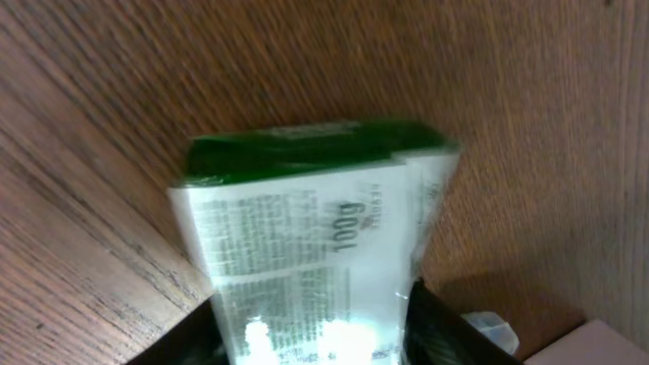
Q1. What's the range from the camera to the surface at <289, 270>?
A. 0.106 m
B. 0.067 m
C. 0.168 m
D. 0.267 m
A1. B. 0.067 m

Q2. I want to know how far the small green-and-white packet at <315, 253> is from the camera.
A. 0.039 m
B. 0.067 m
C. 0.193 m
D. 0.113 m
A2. B. 0.067 m

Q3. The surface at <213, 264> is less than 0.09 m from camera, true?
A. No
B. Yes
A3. B. Yes

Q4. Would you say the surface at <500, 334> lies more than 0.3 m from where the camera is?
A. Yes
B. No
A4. B. No

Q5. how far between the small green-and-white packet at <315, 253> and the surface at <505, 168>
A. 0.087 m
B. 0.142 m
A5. A. 0.087 m

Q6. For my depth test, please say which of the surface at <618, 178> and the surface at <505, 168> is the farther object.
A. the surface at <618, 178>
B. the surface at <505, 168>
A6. A. the surface at <618, 178>

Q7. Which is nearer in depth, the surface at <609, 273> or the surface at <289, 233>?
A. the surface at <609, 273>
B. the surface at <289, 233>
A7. B. the surface at <289, 233>

